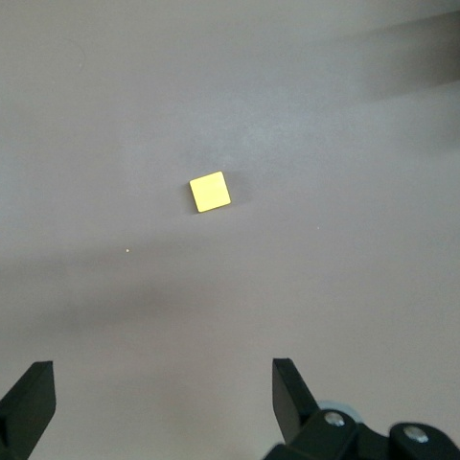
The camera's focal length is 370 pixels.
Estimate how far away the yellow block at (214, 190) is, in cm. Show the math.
Real size: about 5.4 cm
Endpoints: (193, 197), (227, 186)
Size in the image = sqrt((227 - 193)^2 + (197 - 186)^2) = 36 px
Distance from the camera = focal length * real size / size in the image = 370 * 5.4 / 36 = 55.5 cm
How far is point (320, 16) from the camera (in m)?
0.550
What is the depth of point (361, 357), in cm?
61.9
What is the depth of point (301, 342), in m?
0.620
